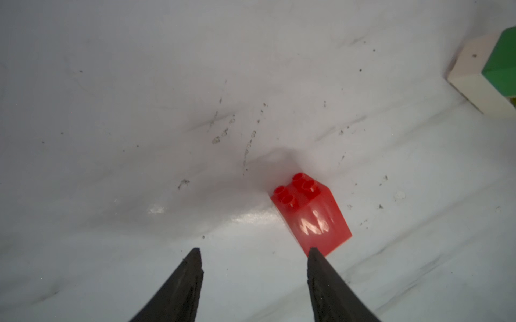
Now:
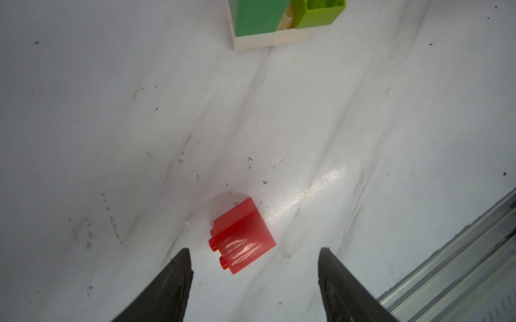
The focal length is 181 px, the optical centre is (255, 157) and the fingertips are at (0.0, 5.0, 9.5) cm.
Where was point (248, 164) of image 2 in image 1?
[381, 181]
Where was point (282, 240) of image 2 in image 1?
[355, 265]
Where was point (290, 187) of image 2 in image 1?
[392, 226]
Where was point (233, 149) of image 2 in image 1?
[382, 158]
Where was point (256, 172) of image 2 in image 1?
[381, 193]
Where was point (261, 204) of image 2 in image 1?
[364, 222]
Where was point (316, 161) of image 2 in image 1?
[421, 222]
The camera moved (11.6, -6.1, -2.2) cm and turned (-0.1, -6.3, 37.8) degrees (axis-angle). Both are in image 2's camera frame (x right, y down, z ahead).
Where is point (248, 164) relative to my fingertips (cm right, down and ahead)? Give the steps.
Same point in image 1: (381, 181)
Lens distortion: small
Corrected for the turn = (381, 181) rotated by (0.1, 6.3, -37.8) degrees = (399, 87)
Shift in x = 399 − 248 = 151 px
Pixels from centre = 399 − 255 = 144 px
Depth = (focal length × move right − pixels from centre × move ahead) / shift = (181 × 11.6 − 144 × (-2.2)) / 151 = (2099.6 − (-316.8)) / 151 = 2416.4 / 151 = 16.0 cm
Right of the camera = (x − centre x) × depth / focal length = (248 − 255) × 16.0 / 181 = -0.6 cm
Down from the camera = (y − centre y) × depth / focal length = (164 − 157) × 16.0 / 181 = 0.6 cm
Offset = (right, down, depth) − fingertips = (-0.6, 0.6, 16.0) − (0.0, 5.0, 9.5) = (-0.6, -4.4, 6.5) cm
Is that point where the fingertips would close? no
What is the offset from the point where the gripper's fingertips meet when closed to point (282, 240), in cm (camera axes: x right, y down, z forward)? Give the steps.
Same point in image 1: (355, 265)
Lens distortion: small
Corrected for the turn = (355, 265) rotated by (0.1, 6.3, -37.8) degrees = (432, 176)
Shift in x = 432 − 282 = 150 px
Pixels from centre = 432 − 255 = 177 px
Depth = (focal length × move right − pixels from centre × move ahead) / shift = (181 × 11.6 − 177 × (-2.2)) / 150 = (2099.6 − (-389.4)) / 150 = 2489 / 150 = 16.6 cm
Right of the camera ≈ 2.4 cm
Down from the camera ≈ 7.2 cm
Offset = (right, down, depth) − fingertips = (2.4, 7.2, 16.6) − (0.0, 5.0, 9.5) = (2.4, 2.2, 7.1) cm
Is that point where the fingertips would close? no
